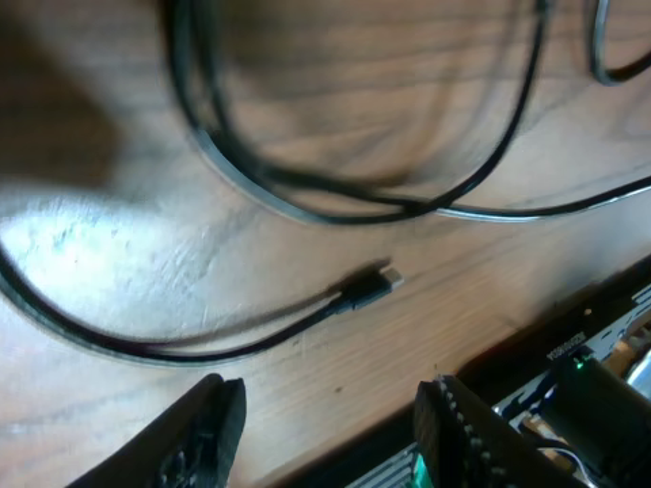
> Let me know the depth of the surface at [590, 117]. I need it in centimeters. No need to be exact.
21
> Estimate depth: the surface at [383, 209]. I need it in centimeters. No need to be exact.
17
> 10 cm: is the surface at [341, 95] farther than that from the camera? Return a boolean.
true
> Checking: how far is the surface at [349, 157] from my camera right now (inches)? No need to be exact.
6
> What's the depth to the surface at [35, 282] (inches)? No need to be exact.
4
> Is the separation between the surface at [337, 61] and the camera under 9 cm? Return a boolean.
false
